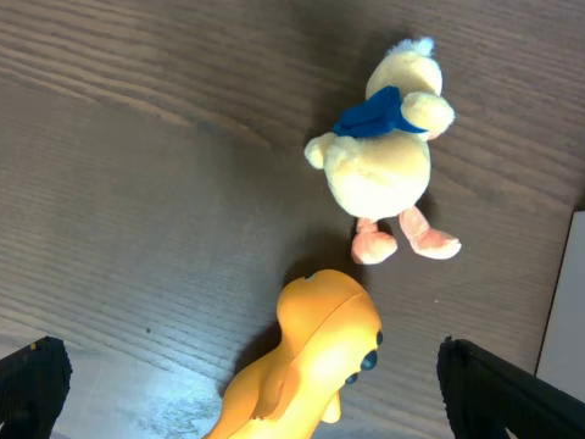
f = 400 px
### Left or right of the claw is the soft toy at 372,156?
right

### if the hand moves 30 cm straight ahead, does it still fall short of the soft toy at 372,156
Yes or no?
no

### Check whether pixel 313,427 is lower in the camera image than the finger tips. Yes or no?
yes

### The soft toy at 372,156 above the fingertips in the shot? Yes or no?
yes

